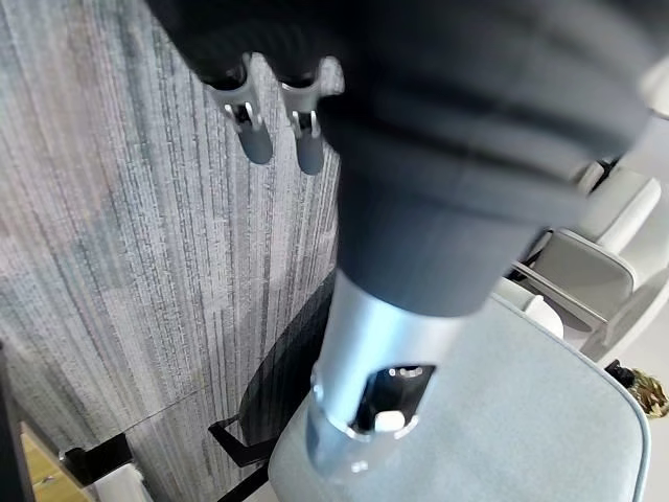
[request] What's the depth to point (44, 206) in mm? Leave out the unit.
[reply] 301
[request] What's the depth of point (604, 350) in this frame in mm? Leave out the unit.
[reply] 1008
[request] I'd like the distance from the camera to point (106, 319). I need it in mm. Leave out the unit.
[reply] 403
[request] How far from the camera would you say point (483, 328) is in mm? Leave out the unit.
[reply] 496
[request] Tell me the distance from the viewpoint to point (573, 354). I need it in mm. Leave out the unit.
[reply] 443
